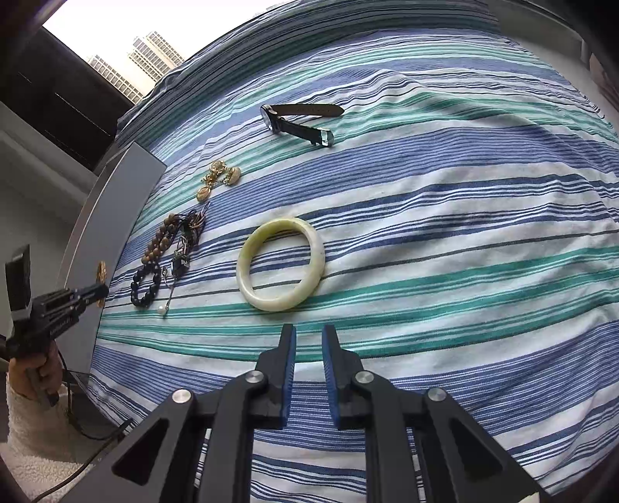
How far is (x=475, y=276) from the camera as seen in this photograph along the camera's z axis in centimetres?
12.4

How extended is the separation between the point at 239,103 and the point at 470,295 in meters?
0.459

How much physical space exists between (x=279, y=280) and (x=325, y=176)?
100mm

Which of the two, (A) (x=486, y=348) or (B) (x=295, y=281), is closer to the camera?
(A) (x=486, y=348)

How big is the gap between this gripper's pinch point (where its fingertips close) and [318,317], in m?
0.032

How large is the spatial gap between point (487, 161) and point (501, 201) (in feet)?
0.135

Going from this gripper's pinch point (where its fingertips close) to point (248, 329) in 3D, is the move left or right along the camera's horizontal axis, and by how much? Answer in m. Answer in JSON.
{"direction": "left", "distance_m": 0.047}

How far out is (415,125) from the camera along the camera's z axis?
0.589 ft

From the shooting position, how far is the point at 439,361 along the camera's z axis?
0.382 feet

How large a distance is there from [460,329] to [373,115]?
0.706 feet

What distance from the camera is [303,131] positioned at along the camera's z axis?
8.53 inches

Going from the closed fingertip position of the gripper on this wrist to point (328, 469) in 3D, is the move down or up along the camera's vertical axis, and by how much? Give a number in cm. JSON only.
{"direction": "down", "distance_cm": 9.8}

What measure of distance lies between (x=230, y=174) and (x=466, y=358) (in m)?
0.290

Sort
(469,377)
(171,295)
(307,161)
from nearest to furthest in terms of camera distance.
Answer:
(469,377)
(307,161)
(171,295)

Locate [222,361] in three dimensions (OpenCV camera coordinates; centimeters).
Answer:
(-7.1, 8.0, 18.0)

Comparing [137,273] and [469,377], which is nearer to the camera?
[469,377]

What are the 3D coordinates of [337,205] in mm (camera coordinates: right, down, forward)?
(24, -49, 185)

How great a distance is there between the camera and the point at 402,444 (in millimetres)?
46

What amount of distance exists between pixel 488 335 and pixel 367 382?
94mm

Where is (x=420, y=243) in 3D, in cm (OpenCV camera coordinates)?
(7.6, -1.6, 14.6)

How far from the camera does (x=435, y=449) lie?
0.150ft

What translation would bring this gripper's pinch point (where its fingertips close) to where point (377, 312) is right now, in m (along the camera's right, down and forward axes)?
(0.043, -0.008, 0.015)

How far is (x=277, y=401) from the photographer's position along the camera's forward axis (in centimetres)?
7.1

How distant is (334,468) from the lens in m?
0.114

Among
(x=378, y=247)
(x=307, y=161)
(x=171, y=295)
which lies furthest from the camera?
(x=171, y=295)

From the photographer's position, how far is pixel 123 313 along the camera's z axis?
28.4cm

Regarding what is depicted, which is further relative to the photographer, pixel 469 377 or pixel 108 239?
pixel 108 239
